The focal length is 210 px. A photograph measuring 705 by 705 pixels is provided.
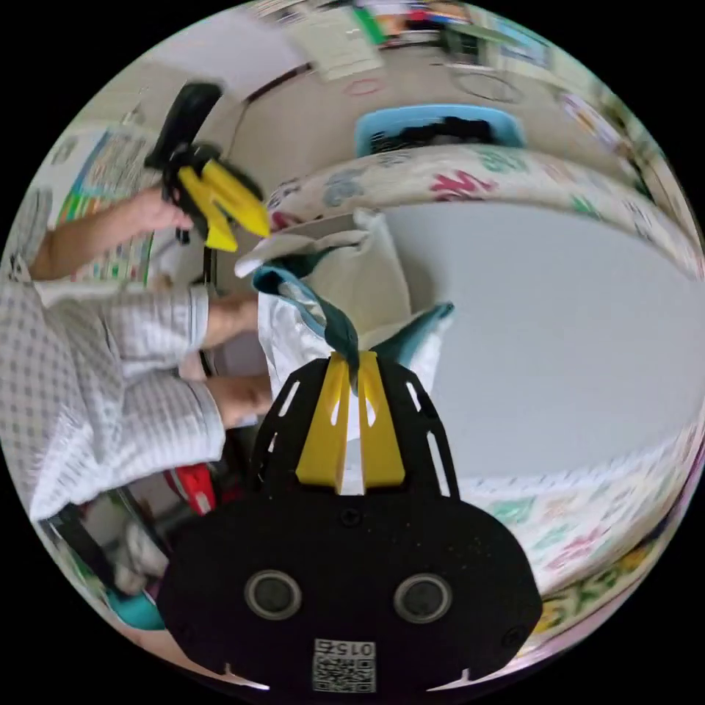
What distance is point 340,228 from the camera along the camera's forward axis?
0.393 metres

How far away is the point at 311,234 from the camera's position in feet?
1.373

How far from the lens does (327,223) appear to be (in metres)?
0.406

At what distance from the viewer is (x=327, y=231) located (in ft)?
1.330

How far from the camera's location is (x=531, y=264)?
0.238 meters
